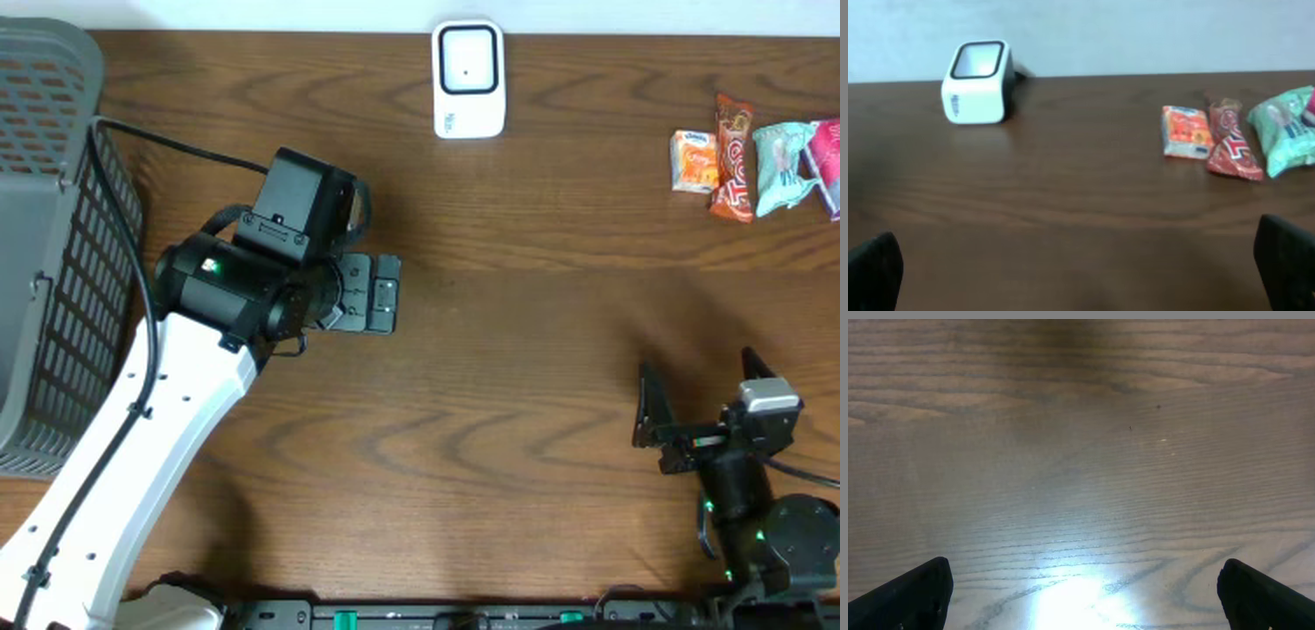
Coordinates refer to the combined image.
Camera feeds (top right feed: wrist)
(1) Figure out whether the red-brown wrapped bar @ <1230, 141> lies left or right of the hand. Tell me briefly.
Solution: Right for the red-brown wrapped bar @ <1230, 141>.
(2) Would the red-brown wrapped bar @ <1230, 141> remain out ahead of the end effector after it moves 130 mm forward? (yes/no)
Solution: yes
(3) How far off are the gripper fingertips from the small orange packet @ <1187, 133>? Tell me briefly.
Solution: Around 329 mm to the small orange packet @ <1187, 133>.
(4) Is the mint-green foil packet @ <1289, 131> positioned to the left or right of the gripper in this frame? Tell me briefly.
Solution: Right, no doubt.
